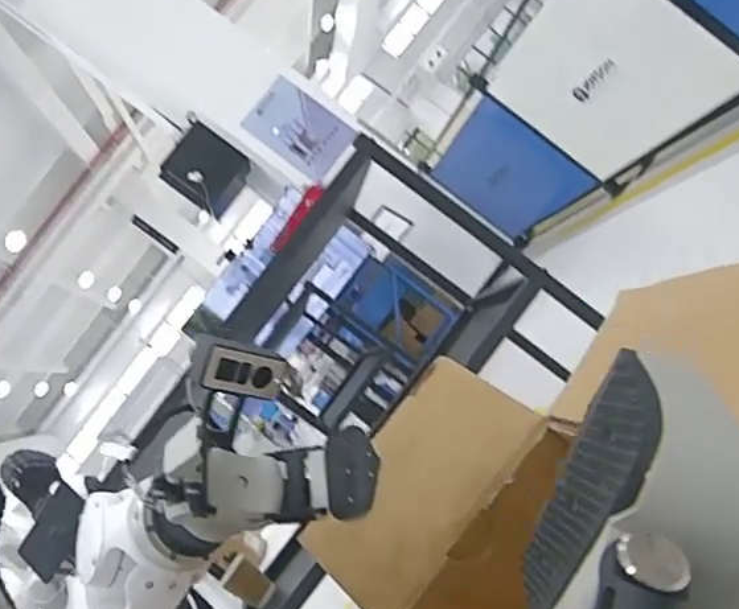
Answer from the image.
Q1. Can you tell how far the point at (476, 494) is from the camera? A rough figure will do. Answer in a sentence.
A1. From the viewpoint of this photo, the point at (476, 494) is 530 mm away.

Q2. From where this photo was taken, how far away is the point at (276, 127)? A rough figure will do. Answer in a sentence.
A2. The depth of the point at (276, 127) is 3747 mm.

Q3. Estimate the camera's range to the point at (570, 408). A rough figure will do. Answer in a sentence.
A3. Relative to the camera, the point at (570, 408) sits at a depth of 495 mm.

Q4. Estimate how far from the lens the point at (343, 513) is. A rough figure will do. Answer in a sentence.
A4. From the viewpoint of this photo, the point at (343, 513) is 386 mm away.

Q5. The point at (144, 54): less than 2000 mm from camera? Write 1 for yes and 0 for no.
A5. 0

